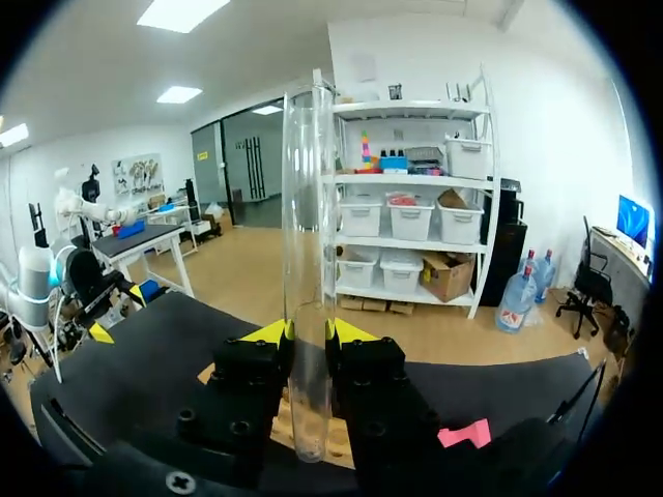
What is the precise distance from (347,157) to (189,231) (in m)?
3.094

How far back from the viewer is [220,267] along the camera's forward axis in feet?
8.313

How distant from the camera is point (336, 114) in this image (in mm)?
1369

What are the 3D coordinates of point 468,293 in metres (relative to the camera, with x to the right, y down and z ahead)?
(1.146, 0.396, 1.339)

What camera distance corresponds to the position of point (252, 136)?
3.494 metres

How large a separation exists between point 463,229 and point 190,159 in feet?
17.320

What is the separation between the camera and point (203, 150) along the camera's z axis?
4.048 m

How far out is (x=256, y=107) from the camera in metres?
3.224

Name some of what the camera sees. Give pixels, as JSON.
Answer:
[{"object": "clear test tube", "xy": [309, 281]}]

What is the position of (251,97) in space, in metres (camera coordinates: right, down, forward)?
(-1.183, -2.573, 3.183)

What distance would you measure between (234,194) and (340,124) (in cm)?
306.0

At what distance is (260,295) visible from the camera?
1948mm

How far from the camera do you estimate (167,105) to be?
3.052 m

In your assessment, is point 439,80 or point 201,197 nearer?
point 439,80

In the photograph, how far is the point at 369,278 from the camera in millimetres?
1555

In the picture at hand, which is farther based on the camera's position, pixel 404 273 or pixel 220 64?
pixel 220 64

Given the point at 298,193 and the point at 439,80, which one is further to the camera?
the point at 439,80

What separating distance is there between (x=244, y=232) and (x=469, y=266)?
3.497 meters
